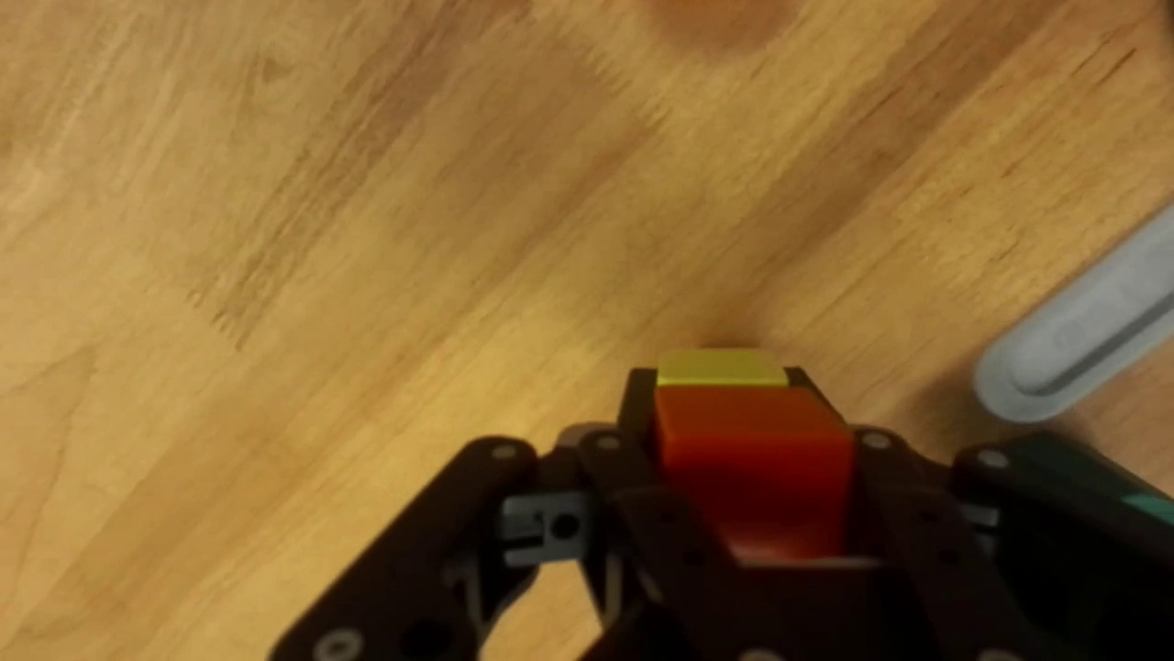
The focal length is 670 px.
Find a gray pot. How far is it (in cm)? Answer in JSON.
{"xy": [1082, 322], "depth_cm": 17.5}
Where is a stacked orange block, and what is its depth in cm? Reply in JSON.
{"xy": [754, 460], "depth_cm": 12.4}
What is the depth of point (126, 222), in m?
0.20
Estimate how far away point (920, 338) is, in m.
0.18
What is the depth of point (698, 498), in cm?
12.6
